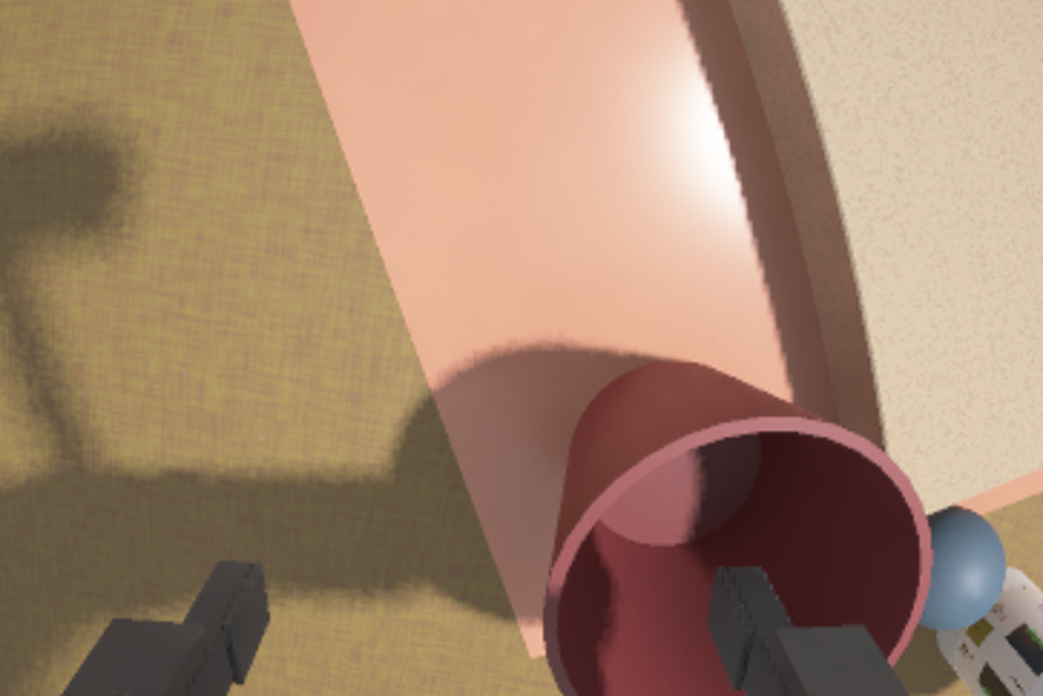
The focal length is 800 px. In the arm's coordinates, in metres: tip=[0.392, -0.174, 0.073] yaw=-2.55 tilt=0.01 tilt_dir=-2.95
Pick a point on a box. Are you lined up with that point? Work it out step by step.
Box: at (1032, 93)
Where the gripper would land: (487, 461)
Offset right in the image: about 0.146 m
Offset up in the image: about 0.125 m
Image right, in the arm's axes = (cos(yaw), sin(yaw)) = (cos(-2.55), sin(-2.55)) = (-0.830, -0.558)
Image up, in the arm's axes = (-sin(yaw), cos(yaw)) = (0.558, -0.830)
Move = offset right * image right + offset up * image up = 0.146 * (-0.830, -0.558) + 0.125 * (0.558, -0.830) = (-0.051, -0.185) m
Goal = tip + move = (0.392, -0.174) + (-0.051, -0.185) = (0.341, -0.359) m
Distance to move = sqrt((-0.051)^2 + (-0.185)^2) = 0.192 m
Lined up (within 0.02 m)? 0.192 >= 0.02, so no
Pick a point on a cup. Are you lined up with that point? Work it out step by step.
Cup: at (705, 519)
Where the gripper would land: (487, 461)
Offset right in the image: about 0.071 m
Offset up in the image: about -0.019 m
Image right, in the arm's axes = (cos(yaw), sin(yaw)) = (cos(-2.55), sin(-2.55)) = (-0.830, -0.558)
Image up, in the arm's axes = (-sin(yaw), cos(yaw)) = (0.558, -0.830)
Move = offset right * image right + offset up * image up = 0.071 * (-0.830, -0.558) + (-0.019) * (0.558, -0.830) = (-0.070, -0.024) m
Goal = tip + move = (0.392, -0.174) + (-0.070, -0.024) = (0.322, -0.198) m
Distance to move = sqrt((-0.070)^2 + (-0.024)^2) = 0.074 m
Lined up (within 0.02 m)? 0.074 >= 0.02, so no
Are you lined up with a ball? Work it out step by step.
Ball: at (961, 568)
Where the gripper would land: (487, 461)
Offset right in the image: about 0.150 m
Offset up in the image: about -0.019 m
Image right, in the arm's axes = (cos(yaw), sin(yaw)) = (cos(-2.55), sin(-2.55)) = (-0.830, -0.558)
Image up, in the arm's axes = (-sin(yaw), cos(yaw)) = (0.558, -0.830)
Move = offset right * image right + offset up * image up = 0.150 * (-0.830, -0.558) + (-0.019) * (0.558, -0.830) = (-0.135, -0.068) m
Goal = tip + move = (0.392, -0.174) + (-0.135, -0.068) = (0.257, -0.242) m
Distance to move = sqrt((-0.135)^2 + (-0.068)^2) = 0.151 m
Lined up (within 0.02 m)? 0.151 >= 0.02, so no
